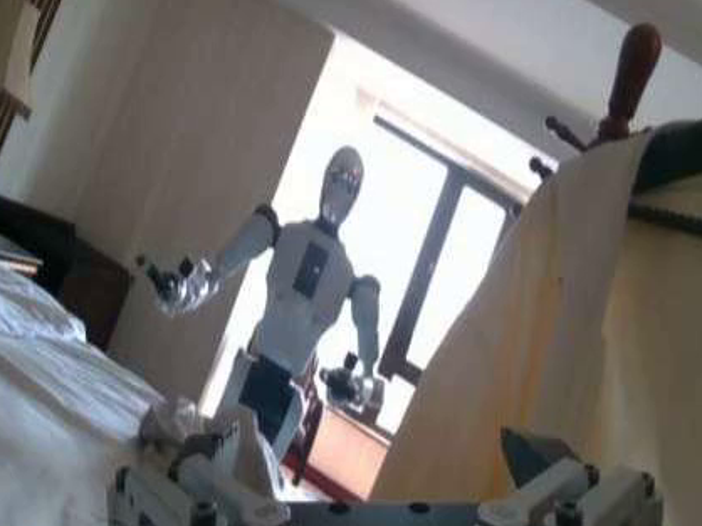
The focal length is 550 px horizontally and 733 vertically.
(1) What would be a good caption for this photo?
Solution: A humanoid robot by a bright window, seen from a tilted gripper camera.
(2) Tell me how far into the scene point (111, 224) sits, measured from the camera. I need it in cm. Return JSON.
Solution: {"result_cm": 351}
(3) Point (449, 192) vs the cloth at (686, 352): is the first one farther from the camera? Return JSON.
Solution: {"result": true}
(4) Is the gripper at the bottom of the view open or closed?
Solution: The gripper looks open, with its two fingers spread well apart.
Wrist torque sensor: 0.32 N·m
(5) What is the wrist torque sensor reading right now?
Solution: The wrist torque sensor reads 0.32 N·m.
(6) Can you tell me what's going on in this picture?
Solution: A grey humanoid robot stands in front of a bright window in a tilted view of a room, with white bedding-like fabric on the left, a pale draped fabric on the right, and gripper parts along the bottom edge.
